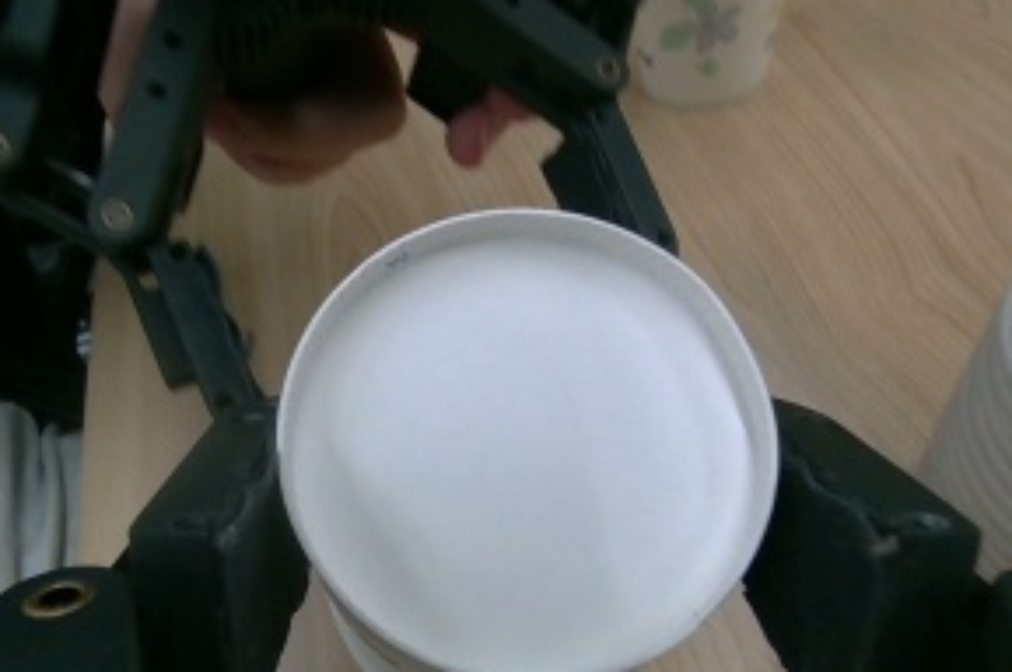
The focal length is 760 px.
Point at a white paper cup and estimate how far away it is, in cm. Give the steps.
Pixel: (530, 467)
Opposite edges: (311, 556), (750, 362)
Size in the image = sqrt((750 - 311)^2 + (556 - 362)^2) = 480 px
Physical size: about 5.2 cm
Depth = focal length * physical size / size in the image = 760 * 5.2 / 480 = 8.2 cm
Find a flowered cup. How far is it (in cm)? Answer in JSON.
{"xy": [705, 29], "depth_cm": 29.1}
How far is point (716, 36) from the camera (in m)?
0.294
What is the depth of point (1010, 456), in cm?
13.1
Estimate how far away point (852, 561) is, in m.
0.072
